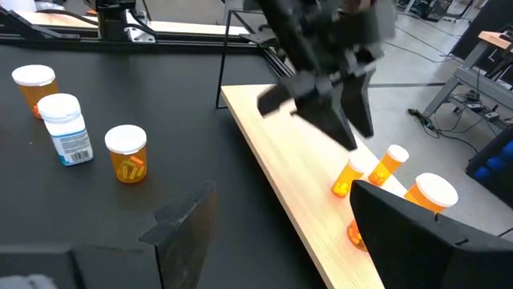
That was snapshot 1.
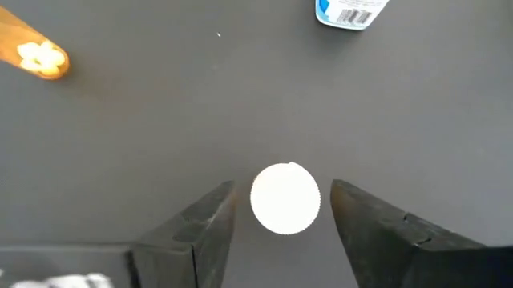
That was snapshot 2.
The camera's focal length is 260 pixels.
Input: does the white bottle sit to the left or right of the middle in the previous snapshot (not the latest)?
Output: Left
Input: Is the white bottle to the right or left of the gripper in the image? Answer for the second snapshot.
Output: Right
